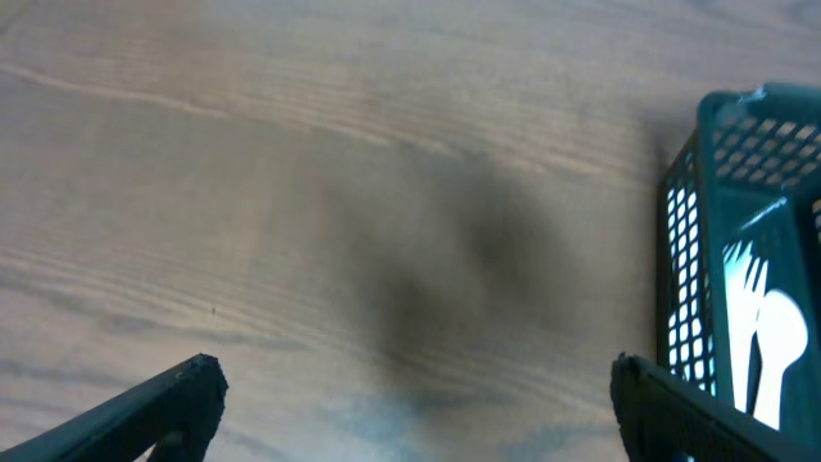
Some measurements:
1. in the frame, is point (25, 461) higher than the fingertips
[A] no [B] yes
[A] no
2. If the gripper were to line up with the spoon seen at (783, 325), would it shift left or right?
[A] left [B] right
[B] right
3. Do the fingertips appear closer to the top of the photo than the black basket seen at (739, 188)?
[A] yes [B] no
[B] no
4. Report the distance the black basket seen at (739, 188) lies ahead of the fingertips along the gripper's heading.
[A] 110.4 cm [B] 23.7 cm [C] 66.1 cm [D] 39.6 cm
[B] 23.7 cm
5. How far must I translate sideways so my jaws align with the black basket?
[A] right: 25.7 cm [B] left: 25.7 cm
[A] right: 25.7 cm
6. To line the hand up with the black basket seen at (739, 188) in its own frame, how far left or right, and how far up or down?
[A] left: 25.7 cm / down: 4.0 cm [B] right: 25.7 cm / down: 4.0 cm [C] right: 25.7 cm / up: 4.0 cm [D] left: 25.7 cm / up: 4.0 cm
[B] right: 25.7 cm / down: 4.0 cm
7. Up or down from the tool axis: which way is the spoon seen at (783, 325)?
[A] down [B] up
[A] down
